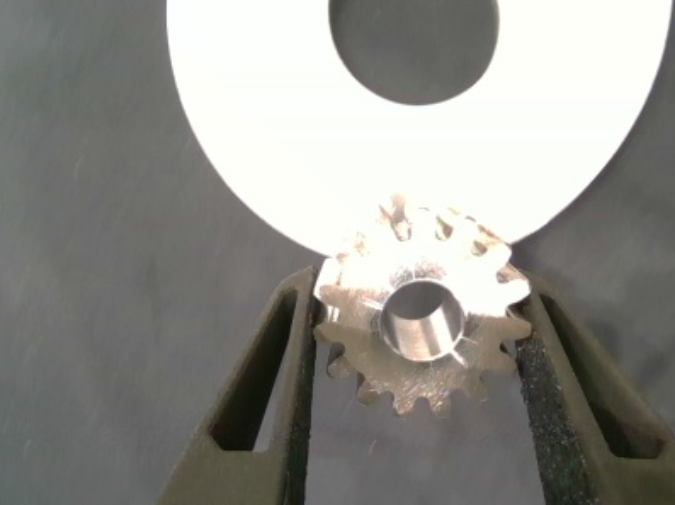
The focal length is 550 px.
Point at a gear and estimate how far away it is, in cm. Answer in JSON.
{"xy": [432, 340], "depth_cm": 11.2}
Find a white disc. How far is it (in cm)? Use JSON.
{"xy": [317, 147], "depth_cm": 16.6}
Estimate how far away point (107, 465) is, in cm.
19.7
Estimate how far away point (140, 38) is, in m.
0.165
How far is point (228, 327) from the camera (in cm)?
18.4
